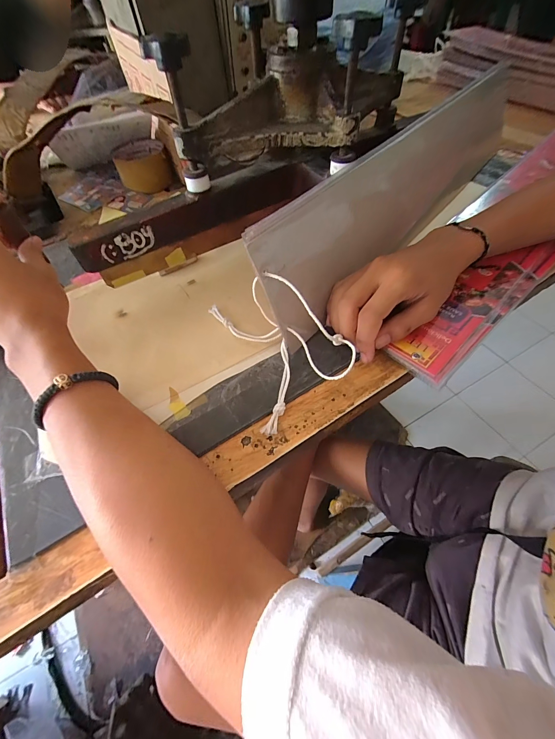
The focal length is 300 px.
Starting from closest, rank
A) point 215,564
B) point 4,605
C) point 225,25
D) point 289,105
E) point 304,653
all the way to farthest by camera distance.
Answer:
point 304,653 < point 215,564 < point 4,605 < point 289,105 < point 225,25

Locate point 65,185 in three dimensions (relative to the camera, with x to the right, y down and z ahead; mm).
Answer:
(-376, -327, 541)

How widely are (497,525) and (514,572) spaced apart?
0.050 metres

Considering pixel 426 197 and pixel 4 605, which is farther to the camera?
pixel 426 197

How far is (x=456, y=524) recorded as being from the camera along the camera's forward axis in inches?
16.40

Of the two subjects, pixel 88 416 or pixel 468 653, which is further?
pixel 468 653

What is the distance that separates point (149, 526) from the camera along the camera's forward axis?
16.1cm

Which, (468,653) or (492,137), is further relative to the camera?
(492,137)

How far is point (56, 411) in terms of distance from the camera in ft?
0.662

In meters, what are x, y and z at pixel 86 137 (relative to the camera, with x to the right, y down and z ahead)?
(-0.272, -0.331, 0.435)

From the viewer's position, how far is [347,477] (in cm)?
55.5

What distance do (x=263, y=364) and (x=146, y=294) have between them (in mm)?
168

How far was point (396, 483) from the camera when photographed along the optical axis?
46.8 cm

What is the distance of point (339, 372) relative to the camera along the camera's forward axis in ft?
0.899

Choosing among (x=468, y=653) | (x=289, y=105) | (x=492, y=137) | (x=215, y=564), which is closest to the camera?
(x=215, y=564)

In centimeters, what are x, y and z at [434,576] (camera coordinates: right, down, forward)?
(19.5, 25.8, 37.9)

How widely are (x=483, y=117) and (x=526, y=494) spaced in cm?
75.5

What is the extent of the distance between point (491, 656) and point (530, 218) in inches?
17.87

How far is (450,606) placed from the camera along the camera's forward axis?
1.153 feet

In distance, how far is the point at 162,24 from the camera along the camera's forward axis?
38.5cm

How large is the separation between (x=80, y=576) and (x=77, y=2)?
1123mm

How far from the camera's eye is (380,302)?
250 millimetres
